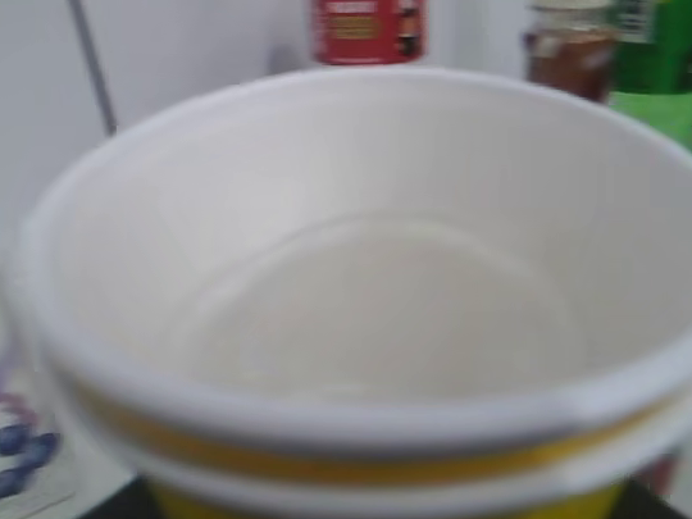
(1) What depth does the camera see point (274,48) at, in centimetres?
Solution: 40.1 cm
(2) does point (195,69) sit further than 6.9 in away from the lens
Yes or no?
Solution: Yes
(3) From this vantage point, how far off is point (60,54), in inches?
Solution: 13.8 in
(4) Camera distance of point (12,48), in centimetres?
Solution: 34.0 cm
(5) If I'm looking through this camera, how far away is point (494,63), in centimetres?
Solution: 46.9 cm
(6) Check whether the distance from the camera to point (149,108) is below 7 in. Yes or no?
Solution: No
